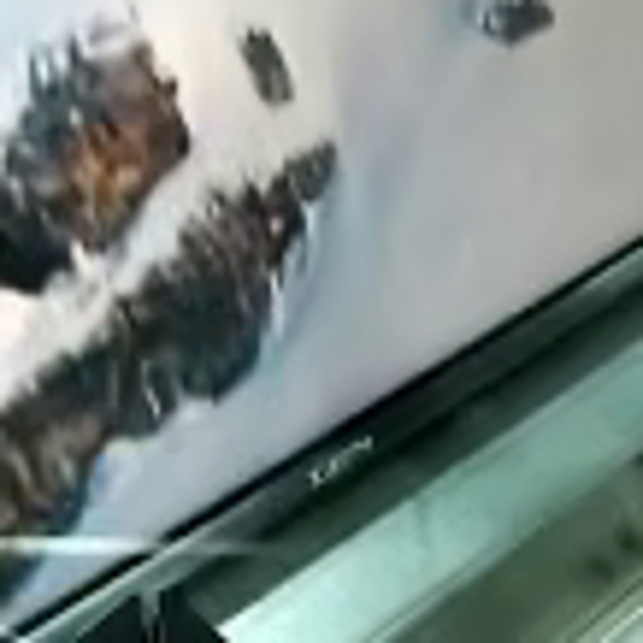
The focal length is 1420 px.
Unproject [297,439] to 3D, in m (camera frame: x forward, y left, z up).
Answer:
(0.452, 0.007, -0.038)

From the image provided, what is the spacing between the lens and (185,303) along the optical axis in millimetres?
417

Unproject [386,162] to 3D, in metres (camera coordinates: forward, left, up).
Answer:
(0.464, -0.020, 0.051)

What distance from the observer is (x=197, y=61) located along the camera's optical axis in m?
0.412

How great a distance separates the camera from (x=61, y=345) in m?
0.391

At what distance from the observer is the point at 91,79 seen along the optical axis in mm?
390

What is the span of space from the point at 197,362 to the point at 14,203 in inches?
3.05

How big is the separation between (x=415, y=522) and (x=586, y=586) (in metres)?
0.094

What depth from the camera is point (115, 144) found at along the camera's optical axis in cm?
39.7

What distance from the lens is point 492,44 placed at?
489mm

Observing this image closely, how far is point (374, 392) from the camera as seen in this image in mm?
472

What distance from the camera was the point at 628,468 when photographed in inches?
21.56

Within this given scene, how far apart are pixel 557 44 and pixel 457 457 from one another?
0.479ft

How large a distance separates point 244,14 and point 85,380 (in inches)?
4.62

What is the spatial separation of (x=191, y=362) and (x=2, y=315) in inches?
2.57

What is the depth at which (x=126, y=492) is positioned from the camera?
1.344 feet

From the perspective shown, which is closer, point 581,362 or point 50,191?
point 50,191

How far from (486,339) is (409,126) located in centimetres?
8.3

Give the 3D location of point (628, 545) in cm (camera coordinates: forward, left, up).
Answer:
(55.1, -11.6, -8.5)
